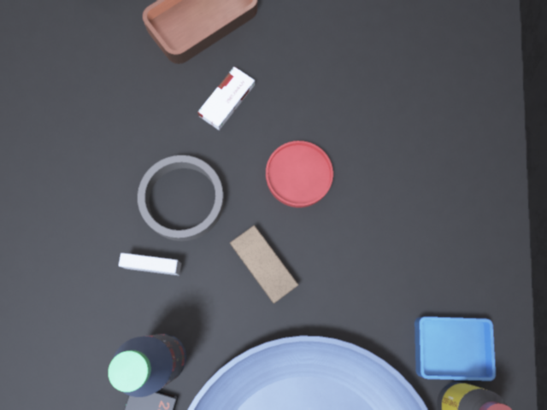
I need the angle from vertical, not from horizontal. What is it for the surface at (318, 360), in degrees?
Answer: 65
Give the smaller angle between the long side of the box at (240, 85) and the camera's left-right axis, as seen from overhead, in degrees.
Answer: 55
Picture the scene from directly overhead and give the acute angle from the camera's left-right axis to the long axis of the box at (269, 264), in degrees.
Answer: 54
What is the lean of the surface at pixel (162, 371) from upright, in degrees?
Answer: 22
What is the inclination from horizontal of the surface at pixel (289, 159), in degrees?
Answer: 0
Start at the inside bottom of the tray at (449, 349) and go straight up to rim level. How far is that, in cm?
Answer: 1.5
